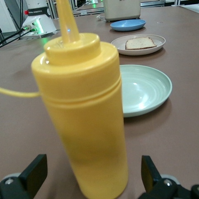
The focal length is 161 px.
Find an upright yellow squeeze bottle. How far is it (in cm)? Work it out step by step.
Pixel: (85, 120)
Endpoints: (44, 104), (121, 95)
Apparent size = sqrt((121 - 44)^2 + (104 - 95)^2) = 78 px
Real size ≈ 5.5 cm
Distance = focal length * real size / apparent size = 161 * 5.5 / 78 = 11.4 cm
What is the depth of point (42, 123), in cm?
30.8
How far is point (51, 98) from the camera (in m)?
0.101
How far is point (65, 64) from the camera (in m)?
0.092
